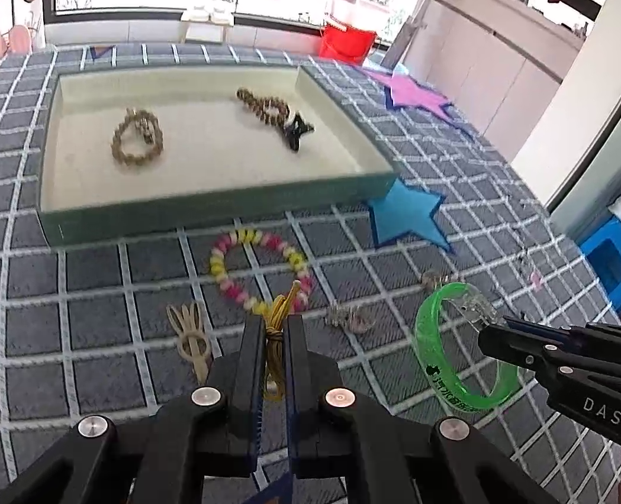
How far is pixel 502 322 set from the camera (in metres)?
0.20

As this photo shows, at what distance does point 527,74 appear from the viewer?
4.394 ft

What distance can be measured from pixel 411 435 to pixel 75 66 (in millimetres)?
496

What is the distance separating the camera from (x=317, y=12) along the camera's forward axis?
6.158 feet

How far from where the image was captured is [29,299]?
0.564 ft

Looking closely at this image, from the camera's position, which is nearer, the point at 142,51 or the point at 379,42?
the point at 142,51

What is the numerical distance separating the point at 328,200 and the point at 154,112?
192 mm

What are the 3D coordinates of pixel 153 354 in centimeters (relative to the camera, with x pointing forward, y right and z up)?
(18.3, -8.6, -5.8)

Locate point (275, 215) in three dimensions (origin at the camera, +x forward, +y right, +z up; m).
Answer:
(0.280, -0.027, 0.028)

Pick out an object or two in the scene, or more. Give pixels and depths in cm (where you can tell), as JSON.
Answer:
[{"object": "green-sided tray", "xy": [212, 214], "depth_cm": 24.5}, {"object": "pink-yellow bead bracelet", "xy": [259, 265]}, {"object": "black clip", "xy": [295, 135], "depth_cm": 33.6}, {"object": "beige hair clip", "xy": [192, 335], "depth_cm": 19.5}, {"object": "yellow cord bracelet", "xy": [275, 347]}]

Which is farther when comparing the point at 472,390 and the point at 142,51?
the point at 142,51

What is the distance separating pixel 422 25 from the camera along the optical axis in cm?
187.7

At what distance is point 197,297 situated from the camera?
0.706 feet

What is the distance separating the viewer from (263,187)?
246 mm

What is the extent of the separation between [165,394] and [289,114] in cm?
31.9

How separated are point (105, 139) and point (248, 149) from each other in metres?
0.13

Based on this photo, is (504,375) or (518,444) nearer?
(504,375)

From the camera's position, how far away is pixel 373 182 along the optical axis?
306 millimetres
